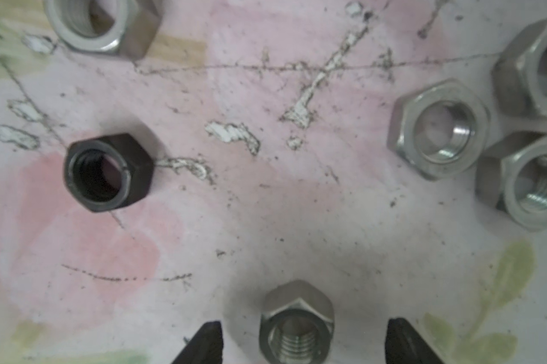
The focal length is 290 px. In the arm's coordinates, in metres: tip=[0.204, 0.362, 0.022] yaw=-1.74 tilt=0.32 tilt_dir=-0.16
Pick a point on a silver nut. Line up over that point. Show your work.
Silver nut: pixel (295, 334)
Going straight down, the gripper lands at: (303, 332)
Offset right in the picture ≈ -0.003 m
Offset up in the picture ≈ -0.001 m
Picture right, in the arm's axes = (cos(yaw), sin(yaw)) = (cos(-1.74), sin(-1.74)) = (-0.168, -0.986)
Picture up, in the arm's axes = (-sin(yaw), cos(yaw)) = (0.986, -0.168)
Move = offset right · picture right + offset up · picture up = -0.003 · (-0.168, -0.986) + (-0.001) · (0.986, -0.168) = (0.000, 0.003) m
New position = tip + move = (0.204, 0.362) + (0.000, 0.003) = (0.204, 0.365) m
Length of the move = √(0.000² + 0.003²) = 0.003 m
Lined up before moving (within 0.02 m)? 0.003 < 0.02, so yes
